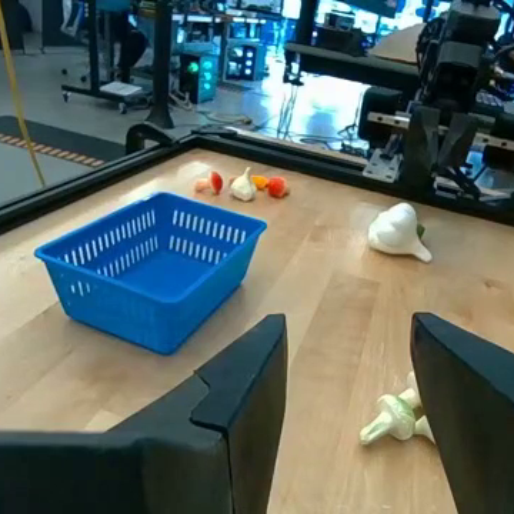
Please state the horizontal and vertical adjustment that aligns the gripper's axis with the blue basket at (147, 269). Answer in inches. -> 6.0 inches to the left and 3.6 inches down
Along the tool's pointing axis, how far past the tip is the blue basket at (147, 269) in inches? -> about 11.4 inches
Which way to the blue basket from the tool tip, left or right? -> left
